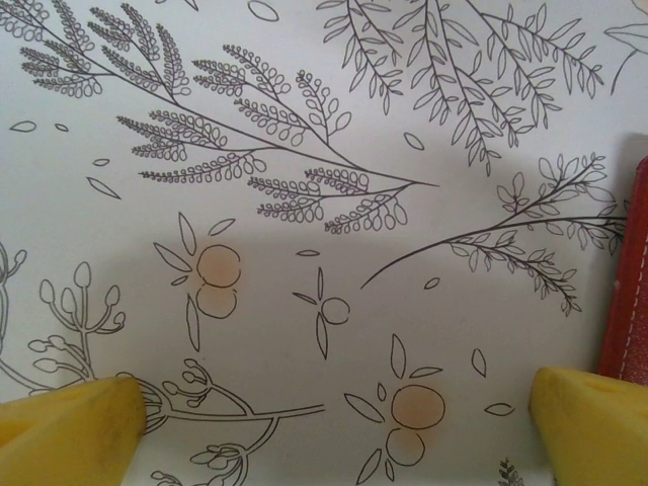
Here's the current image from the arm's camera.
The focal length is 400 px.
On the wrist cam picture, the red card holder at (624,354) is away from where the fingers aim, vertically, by 1.0 centimeters up.
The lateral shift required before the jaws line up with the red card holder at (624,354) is 6.6 centimeters to the right.
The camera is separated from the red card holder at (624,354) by 9.0 centimeters.
